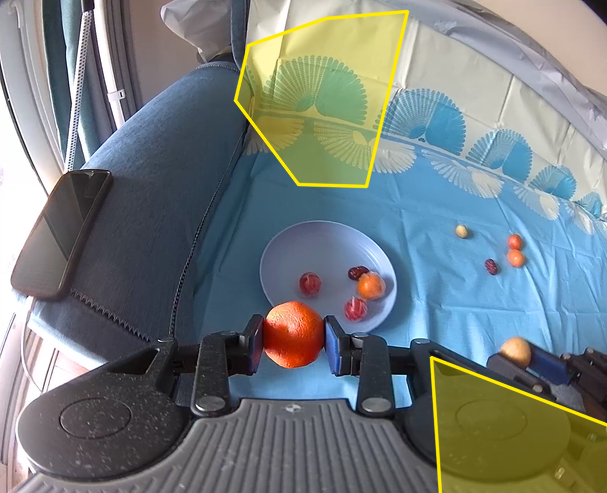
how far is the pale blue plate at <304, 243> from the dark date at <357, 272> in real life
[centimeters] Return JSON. {"value_cm": 9.3}
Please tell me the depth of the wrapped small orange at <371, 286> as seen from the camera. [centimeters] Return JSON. {"value_cm": 37.3}
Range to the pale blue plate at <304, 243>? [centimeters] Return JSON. {"value_cm": 43.0}
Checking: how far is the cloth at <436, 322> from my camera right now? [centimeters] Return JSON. {"value_cm": 37.6}
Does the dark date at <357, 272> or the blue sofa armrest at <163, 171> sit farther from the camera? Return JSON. {"value": "dark date"}
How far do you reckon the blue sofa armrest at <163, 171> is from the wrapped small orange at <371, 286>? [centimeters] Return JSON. {"value_cm": 31.1}
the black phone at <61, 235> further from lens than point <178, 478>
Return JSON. {"value": true}
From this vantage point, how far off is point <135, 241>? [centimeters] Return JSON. {"value_cm": 25.5}
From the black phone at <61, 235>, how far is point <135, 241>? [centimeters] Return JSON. {"value_cm": 8.2}
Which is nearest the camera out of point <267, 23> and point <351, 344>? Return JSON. {"value": "point <351, 344>"}
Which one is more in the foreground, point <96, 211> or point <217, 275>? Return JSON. {"value": "point <96, 211>"}
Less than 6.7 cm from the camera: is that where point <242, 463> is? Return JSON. {"value": true}
